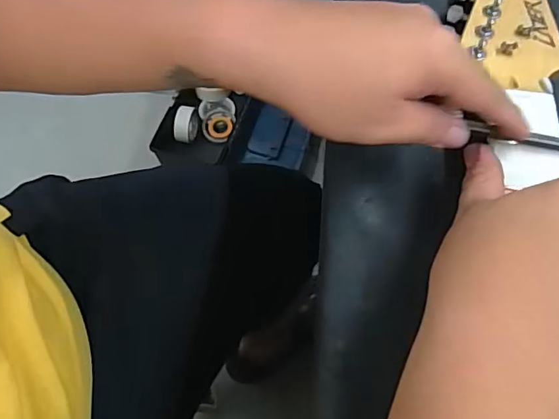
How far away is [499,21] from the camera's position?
1.186ft

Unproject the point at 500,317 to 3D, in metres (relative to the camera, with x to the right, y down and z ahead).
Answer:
(0.091, 0.045, 0.201)

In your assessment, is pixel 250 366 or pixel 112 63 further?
pixel 250 366

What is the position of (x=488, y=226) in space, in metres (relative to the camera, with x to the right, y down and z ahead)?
(0.099, 0.008, 0.229)

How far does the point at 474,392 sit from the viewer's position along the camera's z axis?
0.619ft

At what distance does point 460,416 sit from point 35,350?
0.869 feet

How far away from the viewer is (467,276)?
0.22 m

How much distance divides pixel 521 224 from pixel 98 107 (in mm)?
1194

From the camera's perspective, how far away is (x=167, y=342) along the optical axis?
552mm

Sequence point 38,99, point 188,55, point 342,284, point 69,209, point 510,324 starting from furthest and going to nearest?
point 38,99, point 69,209, point 342,284, point 188,55, point 510,324

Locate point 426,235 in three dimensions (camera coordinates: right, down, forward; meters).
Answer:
(0.093, 0.016, 0.303)

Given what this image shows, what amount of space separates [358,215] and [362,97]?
0.10 meters

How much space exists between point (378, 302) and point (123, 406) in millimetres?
364

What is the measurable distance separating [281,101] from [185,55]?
0.06m

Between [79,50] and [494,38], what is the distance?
29.1 centimetres

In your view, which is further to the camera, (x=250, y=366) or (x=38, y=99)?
(x=38, y=99)

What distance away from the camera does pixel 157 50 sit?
254 mm

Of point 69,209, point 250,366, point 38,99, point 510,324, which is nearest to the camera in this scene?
point 510,324

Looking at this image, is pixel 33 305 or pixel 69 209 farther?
pixel 69 209

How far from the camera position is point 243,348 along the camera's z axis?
3.032 ft

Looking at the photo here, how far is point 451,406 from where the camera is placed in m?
0.19

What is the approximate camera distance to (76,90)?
1.011ft

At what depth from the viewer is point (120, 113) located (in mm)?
1237
